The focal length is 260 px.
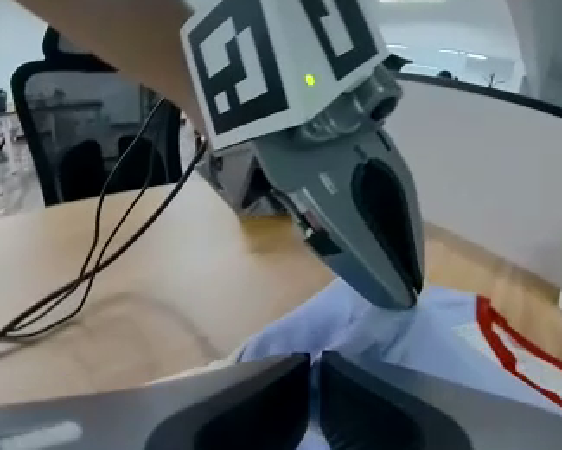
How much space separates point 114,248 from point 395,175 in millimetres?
289

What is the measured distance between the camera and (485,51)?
3.040m

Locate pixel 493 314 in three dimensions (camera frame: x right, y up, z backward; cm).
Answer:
(21.7, -9.4, -20.9)

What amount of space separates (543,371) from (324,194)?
256 mm

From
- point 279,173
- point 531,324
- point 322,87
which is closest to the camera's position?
point 322,87

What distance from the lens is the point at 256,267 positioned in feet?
0.893

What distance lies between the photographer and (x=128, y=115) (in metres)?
0.730

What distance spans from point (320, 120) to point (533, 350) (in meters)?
0.283

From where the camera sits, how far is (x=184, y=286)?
0.235 meters

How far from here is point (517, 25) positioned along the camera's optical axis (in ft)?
5.025

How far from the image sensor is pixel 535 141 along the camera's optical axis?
258mm

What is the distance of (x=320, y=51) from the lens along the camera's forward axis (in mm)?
84

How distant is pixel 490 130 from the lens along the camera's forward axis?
0.307 meters

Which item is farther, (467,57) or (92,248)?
(467,57)

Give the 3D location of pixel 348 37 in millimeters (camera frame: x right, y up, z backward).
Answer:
(26, 79, -94)

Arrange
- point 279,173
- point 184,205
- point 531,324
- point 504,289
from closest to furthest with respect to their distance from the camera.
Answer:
1. point 279,173
2. point 531,324
3. point 504,289
4. point 184,205

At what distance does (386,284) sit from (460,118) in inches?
14.40

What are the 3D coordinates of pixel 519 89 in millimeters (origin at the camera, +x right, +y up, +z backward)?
(3702, 2217, -2857)

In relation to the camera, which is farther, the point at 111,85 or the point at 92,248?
the point at 111,85

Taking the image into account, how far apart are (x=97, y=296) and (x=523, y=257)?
1.780ft

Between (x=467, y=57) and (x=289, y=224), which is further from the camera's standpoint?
(x=467, y=57)

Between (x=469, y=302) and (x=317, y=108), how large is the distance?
259mm

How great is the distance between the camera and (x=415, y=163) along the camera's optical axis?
0.419m
